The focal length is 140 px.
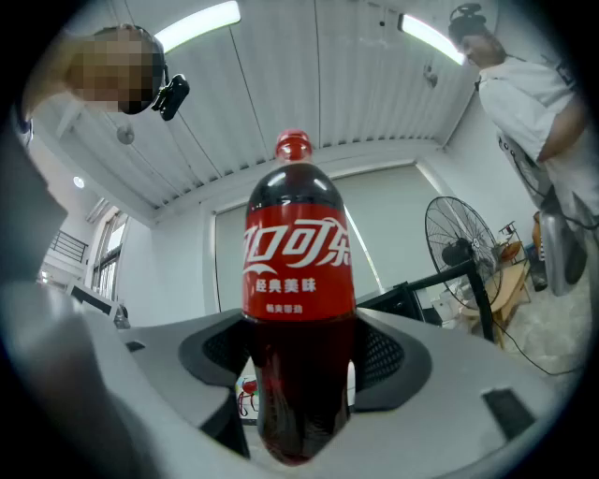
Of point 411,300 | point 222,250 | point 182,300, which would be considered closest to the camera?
point 411,300

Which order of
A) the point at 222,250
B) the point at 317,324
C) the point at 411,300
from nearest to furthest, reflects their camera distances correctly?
the point at 317,324
the point at 411,300
the point at 222,250

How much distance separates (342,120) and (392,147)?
105.1 centimetres

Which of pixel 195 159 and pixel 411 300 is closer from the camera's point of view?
pixel 411 300

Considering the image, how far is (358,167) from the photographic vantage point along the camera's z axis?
1962 mm

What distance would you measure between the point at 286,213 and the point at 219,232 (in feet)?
6.985

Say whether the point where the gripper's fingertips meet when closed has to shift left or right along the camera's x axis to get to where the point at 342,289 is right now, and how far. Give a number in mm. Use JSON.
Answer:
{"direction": "right", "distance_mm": 32}

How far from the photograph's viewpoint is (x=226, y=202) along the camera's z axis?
6.283 ft

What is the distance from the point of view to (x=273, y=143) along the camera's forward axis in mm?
1666

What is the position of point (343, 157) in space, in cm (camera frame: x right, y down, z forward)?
(66.6, -118.3, 189.5)

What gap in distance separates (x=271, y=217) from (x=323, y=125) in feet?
6.963

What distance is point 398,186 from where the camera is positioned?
6.064 ft

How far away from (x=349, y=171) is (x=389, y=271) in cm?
153.3

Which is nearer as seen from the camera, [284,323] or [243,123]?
[284,323]

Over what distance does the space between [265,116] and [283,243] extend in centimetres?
190.5

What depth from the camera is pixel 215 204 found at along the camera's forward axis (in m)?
1.898

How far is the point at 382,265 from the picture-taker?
4.718 feet

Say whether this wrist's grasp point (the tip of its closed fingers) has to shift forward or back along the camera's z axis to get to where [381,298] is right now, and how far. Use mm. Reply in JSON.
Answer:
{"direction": "forward", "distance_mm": 573}

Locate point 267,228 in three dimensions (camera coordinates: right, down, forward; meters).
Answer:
(-0.019, -0.005, 0.081)

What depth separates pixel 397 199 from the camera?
1757 millimetres

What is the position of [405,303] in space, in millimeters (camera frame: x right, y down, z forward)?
(607, 382, 648)

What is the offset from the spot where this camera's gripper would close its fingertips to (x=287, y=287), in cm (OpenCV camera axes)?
(0.1, -2.6, -3.6)

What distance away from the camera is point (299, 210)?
82 mm

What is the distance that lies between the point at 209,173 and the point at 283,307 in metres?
2.333

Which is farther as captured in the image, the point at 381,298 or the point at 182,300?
the point at 182,300

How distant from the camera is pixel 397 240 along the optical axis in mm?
1526

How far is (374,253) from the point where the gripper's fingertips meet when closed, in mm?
1655
